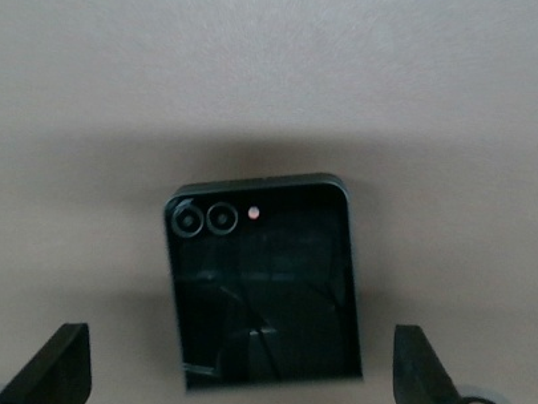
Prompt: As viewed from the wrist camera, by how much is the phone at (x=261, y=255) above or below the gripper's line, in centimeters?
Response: 1.9 centimeters up

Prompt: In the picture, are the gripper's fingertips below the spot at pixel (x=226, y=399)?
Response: no

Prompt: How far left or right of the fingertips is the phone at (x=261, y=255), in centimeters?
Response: 0.5 centimeters to the right

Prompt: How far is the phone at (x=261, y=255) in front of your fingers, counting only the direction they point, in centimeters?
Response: 2.6 centimeters

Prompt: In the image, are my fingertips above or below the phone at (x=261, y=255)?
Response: below

